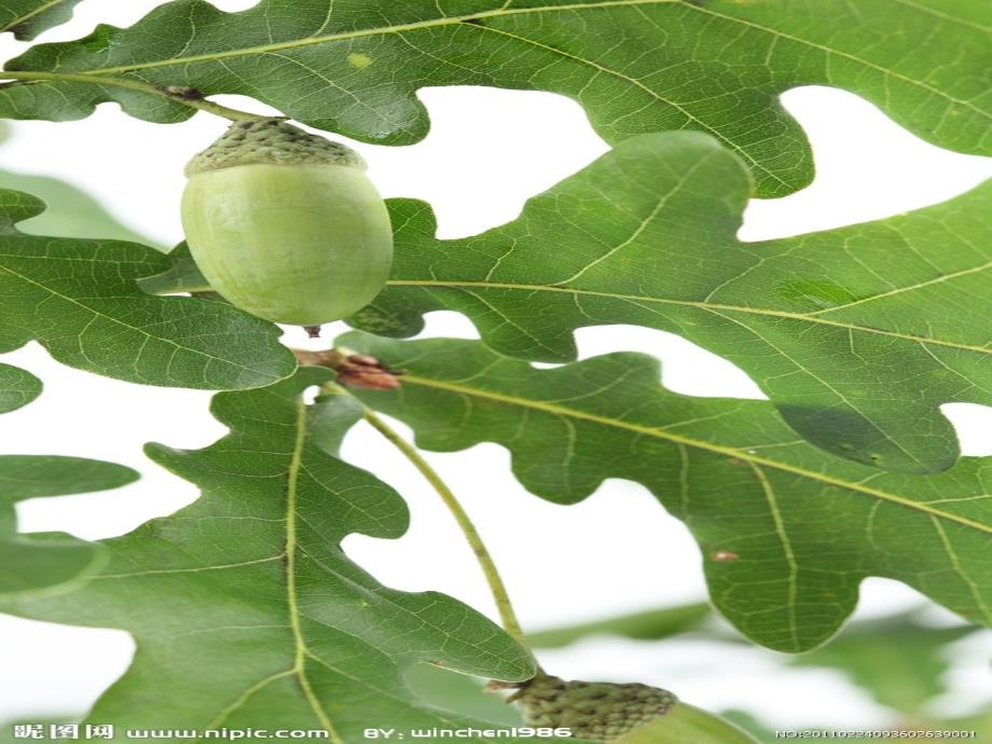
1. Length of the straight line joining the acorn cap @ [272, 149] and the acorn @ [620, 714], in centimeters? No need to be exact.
6 cm
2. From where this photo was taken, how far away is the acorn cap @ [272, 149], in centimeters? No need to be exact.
15 cm
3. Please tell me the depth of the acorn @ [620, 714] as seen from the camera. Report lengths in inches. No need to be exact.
7 in
